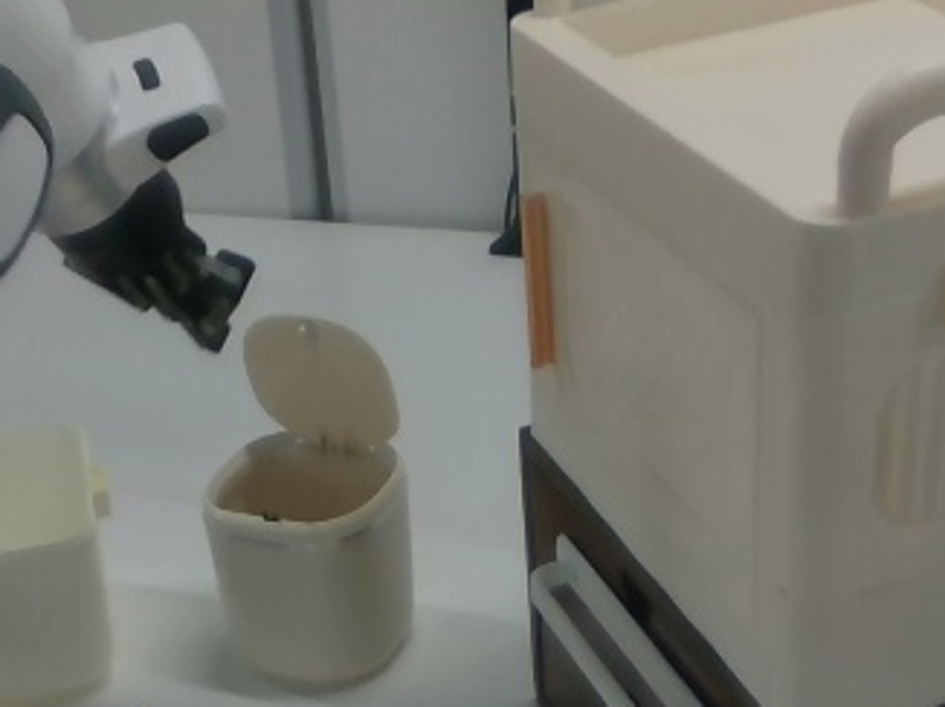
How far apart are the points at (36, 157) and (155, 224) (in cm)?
13.5
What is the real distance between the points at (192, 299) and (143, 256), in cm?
8.0
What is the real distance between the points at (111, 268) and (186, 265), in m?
0.045
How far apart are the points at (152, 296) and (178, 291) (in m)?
0.023
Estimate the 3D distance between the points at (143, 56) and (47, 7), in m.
0.088
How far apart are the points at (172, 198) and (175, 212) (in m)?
0.008
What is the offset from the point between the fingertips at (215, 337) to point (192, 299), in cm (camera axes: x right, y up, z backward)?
-1.2, 1.3, 6.1
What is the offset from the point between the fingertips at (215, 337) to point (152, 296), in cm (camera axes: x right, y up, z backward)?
-3.6, 1.4, 6.0
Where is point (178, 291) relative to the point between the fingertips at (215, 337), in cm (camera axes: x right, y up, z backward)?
-1.9, 1.5, 7.7
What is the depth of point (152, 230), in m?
0.946
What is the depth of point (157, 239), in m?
0.952
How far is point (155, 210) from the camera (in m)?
0.942
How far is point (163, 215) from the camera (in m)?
0.948
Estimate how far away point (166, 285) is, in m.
1.000
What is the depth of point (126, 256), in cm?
95.1
